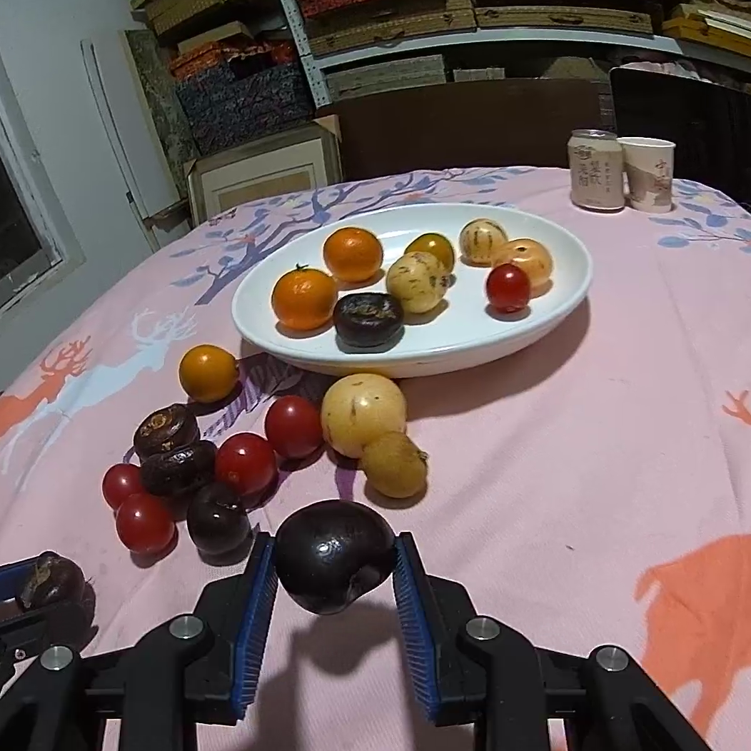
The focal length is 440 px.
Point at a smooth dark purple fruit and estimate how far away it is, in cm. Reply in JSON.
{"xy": [334, 555], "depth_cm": 10.8}
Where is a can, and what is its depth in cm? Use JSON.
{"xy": [595, 170], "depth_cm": 35.0}
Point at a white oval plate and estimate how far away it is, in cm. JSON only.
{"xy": [477, 355], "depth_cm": 20.4}
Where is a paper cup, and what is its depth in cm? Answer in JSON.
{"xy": [648, 173], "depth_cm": 32.8}
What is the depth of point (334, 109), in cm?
115.2
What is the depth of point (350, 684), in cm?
13.6
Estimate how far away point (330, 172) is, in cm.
125.0
